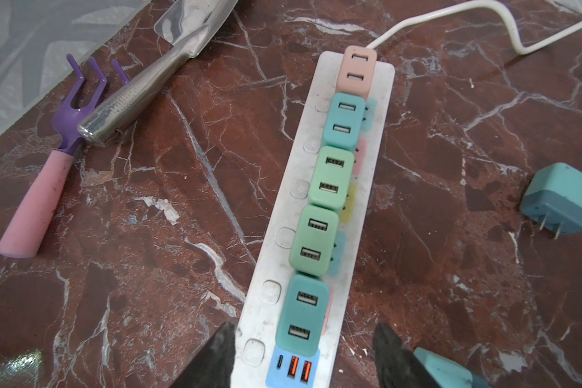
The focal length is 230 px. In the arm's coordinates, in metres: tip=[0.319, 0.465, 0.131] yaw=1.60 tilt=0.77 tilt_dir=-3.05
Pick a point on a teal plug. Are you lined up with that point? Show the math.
Teal plug: at (561, 198)
Going straight down, the gripper lands at: (307, 317)
Error right in the picture ≈ 0.217 m
Error up in the picture ≈ 0.084 m
Picture right, in the arm's axes = (cos(yaw), sin(yaw)) = (cos(1.60), sin(1.60)) = (-0.029, 1.000)
Picture up, in the arm's axes = (-sin(yaw), cos(yaw)) = (-1.000, -0.029)
Move = error right × picture right + error up × picture up = 0.217 × (-0.029, 1.000) + 0.084 × (-1.000, -0.029) = (-0.090, 0.215) m
Goal = tip + move = (0.319, 0.465) + (-0.090, 0.215) = (0.229, 0.680) m
Length of the move = √((-0.090)² + 0.215²) = 0.233 m
Lined up (within 0.02 m)? 0.233 ≥ 0.02, so no
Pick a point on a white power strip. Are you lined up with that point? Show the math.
White power strip: at (272, 272)
Going straight down, the gripper lands at: (307, 317)
Error right in the picture ≈ -0.029 m
Error up in the picture ≈ 0.025 m
Picture right, in the arm's axes = (cos(yaw), sin(yaw)) = (cos(1.60), sin(1.60)) = (-0.029, 1.000)
Picture up, in the arm's axes = (-sin(yaw), cos(yaw)) = (-1.000, -0.029)
Move = error right × picture right + error up × picture up = -0.029 × (-0.029, 1.000) + 0.025 × (-1.000, -0.029) = (-0.024, -0.030) m
Goal = tip + move = (0.319, 0.465) + (-0.024, -0.030) = (0.295, 0.435) m
Length of the move = √((-0.024)² + (-0.030)²) = 0.038 m
Lined up (within 0.02 m)? 0.038 ≥ 0.02, so no
